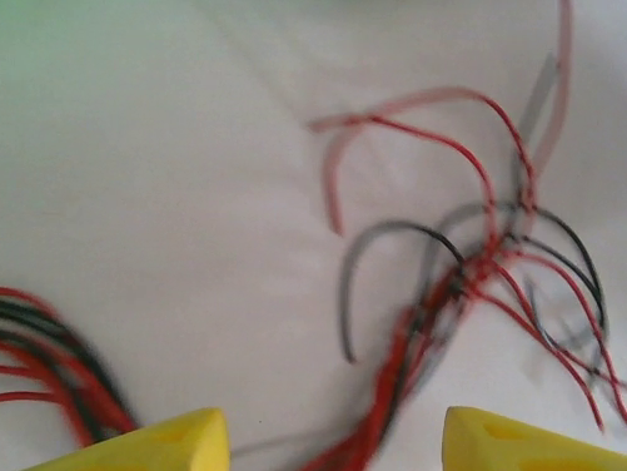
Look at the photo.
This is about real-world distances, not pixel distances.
Between the point at <411, 123> and the point at <406, 327>, the distance is 11.5 cm.
Comparing the point at <239, 127> with the point at <89, 252>, the object at greater depth is the point at <239, 127>.
The point at <588, 219> is at a depth of 30.8 cm.
Looking through the camera, the point at <411, 123> is about 28.1 cm away.
Of the point at <377, 165> and the point at <253, 325>, the more distant from the viewpoint is the point at <377, 165>.
Going straight from the point at <239, 127> to the point at <253, 325> covers 9.8 cm.
